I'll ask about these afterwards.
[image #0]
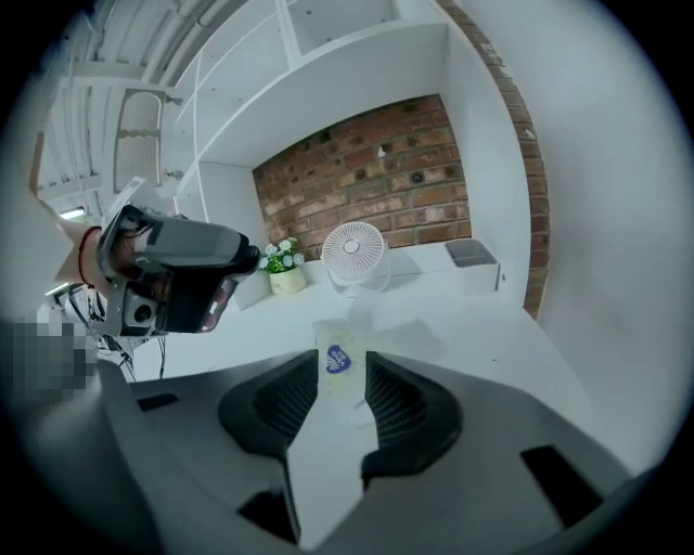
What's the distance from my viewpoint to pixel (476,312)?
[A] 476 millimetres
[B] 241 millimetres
[B]
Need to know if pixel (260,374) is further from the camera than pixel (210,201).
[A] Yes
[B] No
[B]
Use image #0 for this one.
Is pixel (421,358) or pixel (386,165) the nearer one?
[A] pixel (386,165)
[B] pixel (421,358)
[B]
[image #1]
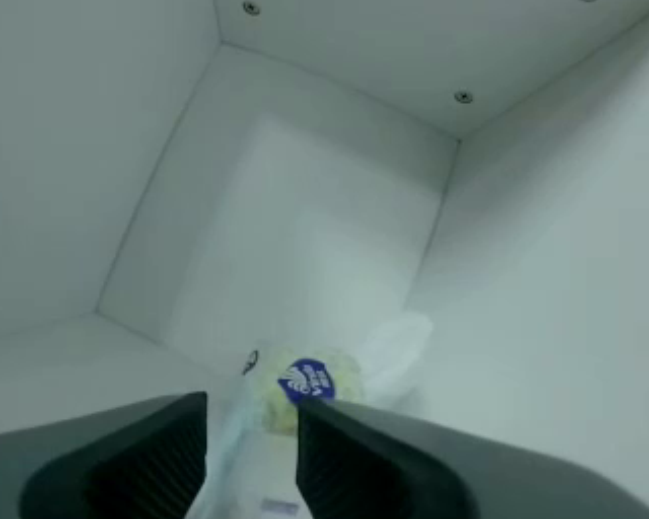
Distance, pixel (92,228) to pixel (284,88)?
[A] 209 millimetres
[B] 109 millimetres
[A]
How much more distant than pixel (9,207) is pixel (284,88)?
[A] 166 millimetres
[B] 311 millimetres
[A]
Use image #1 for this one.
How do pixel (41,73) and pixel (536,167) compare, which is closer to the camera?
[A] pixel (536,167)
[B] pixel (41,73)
[B]
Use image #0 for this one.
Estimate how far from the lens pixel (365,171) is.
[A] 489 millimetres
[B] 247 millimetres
[A]
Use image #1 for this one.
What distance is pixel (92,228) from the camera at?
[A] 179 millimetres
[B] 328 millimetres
[A]
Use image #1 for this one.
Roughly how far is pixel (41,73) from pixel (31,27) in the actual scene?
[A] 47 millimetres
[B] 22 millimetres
[B]
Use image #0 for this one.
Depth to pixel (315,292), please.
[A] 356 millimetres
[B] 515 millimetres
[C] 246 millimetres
[B]
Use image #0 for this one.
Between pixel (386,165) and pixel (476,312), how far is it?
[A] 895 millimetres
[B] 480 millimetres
[B]
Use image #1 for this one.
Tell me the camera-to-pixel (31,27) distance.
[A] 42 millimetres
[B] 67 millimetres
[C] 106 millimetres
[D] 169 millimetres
[B]
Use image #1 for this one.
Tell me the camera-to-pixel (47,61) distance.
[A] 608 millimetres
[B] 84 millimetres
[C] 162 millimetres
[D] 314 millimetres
[B]
